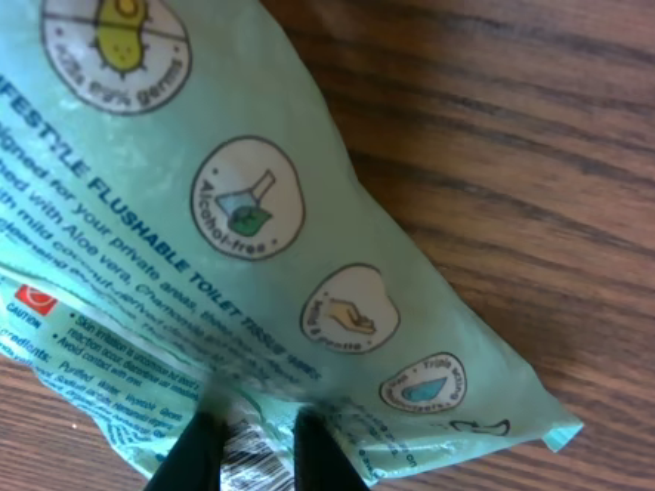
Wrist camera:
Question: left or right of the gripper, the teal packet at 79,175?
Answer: left

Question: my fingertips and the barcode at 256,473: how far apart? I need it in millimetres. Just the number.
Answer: 11

